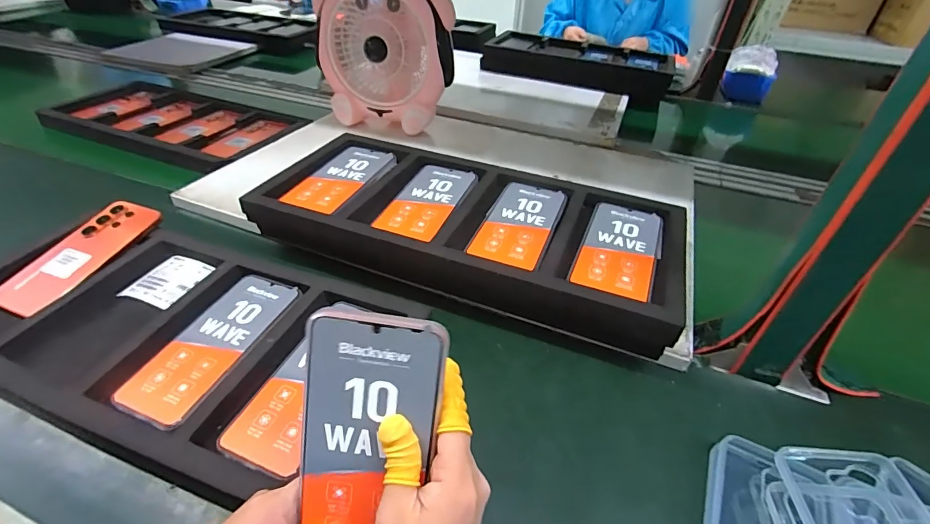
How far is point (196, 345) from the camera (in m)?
0.42
